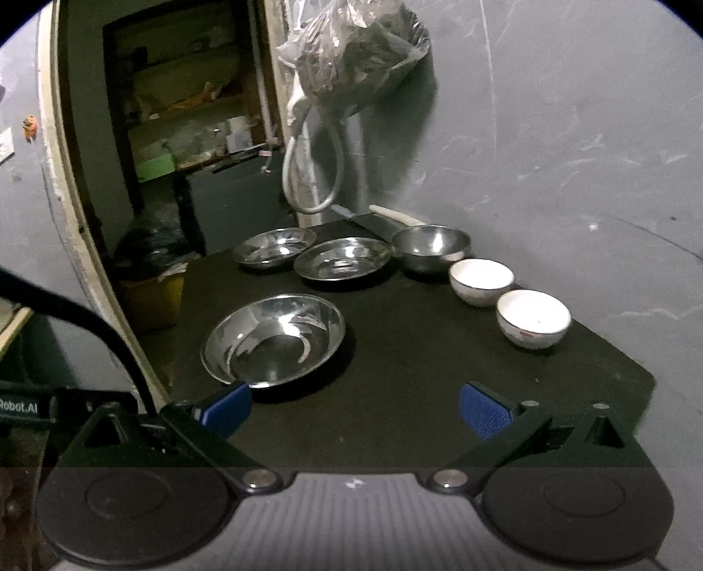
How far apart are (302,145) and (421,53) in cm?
54.5

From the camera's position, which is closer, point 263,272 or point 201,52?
point 263,272

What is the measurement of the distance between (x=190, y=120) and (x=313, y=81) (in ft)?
5.52

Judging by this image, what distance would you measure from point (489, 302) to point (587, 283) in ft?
0.44

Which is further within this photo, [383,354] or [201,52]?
[201,52]

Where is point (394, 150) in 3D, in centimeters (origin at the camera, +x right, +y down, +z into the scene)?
(8.3, -32.8, 64.5)

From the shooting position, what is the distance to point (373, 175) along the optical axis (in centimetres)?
77.3

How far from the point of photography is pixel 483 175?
1.450 feet

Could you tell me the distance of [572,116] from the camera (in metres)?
0.26

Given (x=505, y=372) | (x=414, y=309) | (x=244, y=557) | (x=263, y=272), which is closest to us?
(x=244, y=557)

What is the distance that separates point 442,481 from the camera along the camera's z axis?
0.05 metres

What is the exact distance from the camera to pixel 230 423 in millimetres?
108

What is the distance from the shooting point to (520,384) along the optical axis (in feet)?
0.94

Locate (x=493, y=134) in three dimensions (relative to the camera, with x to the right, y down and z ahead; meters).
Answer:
(0.196, -0.239, 0.389)

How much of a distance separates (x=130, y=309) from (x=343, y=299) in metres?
1.76

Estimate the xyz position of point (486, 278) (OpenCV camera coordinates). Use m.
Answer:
(0.181, -0.033, 0.425)

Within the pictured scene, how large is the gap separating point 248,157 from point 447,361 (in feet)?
3.85

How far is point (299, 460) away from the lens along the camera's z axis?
0.818 feet

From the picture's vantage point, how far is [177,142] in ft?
5.51

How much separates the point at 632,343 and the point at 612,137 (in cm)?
23.3

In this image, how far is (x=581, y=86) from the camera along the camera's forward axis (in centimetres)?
23.1

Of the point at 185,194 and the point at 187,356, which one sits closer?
the point at 187,356

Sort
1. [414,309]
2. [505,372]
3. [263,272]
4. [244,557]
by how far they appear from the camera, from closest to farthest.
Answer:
1. [244,557]
2. [505,372]
3. [414,309]
4. [263,272]
